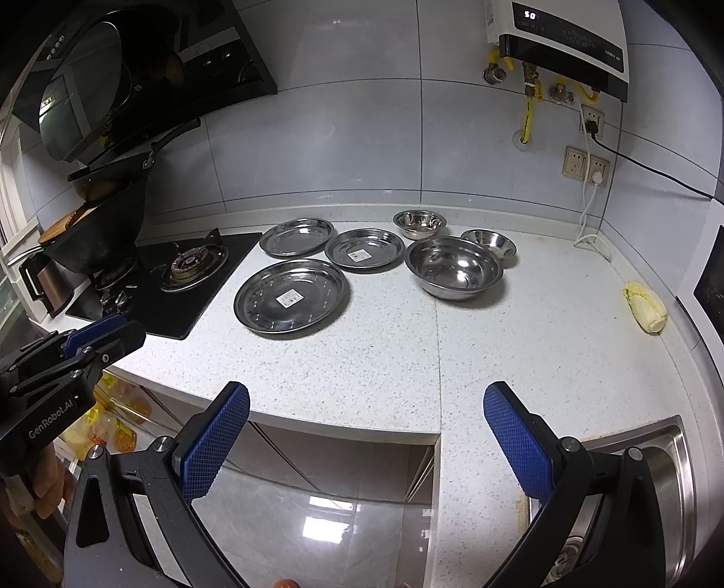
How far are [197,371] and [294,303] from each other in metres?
0.200

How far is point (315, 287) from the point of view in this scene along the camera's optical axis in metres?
0.495

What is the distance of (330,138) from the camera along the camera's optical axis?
1.882 ft

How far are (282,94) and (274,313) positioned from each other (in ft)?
1.699

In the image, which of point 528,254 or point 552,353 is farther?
point 528,254

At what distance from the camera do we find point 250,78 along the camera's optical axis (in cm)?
42.0

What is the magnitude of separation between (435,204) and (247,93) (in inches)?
21.02

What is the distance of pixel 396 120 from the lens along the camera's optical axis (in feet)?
1.734

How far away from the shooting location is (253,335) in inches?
16.35

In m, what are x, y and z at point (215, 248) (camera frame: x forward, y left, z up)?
(0.622, 0.374, 0.142)

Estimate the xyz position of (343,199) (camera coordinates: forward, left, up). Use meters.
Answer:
(0.679, 0.051, 0.270)

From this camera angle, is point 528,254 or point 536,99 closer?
point 536,99

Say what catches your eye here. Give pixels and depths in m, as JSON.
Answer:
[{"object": "large bowl", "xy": [454, 267], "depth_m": 0.509}, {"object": "back bowl", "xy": [419, 223], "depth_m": 0.645}]

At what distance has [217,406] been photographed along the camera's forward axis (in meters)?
0.085

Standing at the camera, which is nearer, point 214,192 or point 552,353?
point 552,353

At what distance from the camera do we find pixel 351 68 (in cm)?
44.9

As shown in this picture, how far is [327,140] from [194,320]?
0.495m

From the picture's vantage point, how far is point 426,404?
1.022 feet
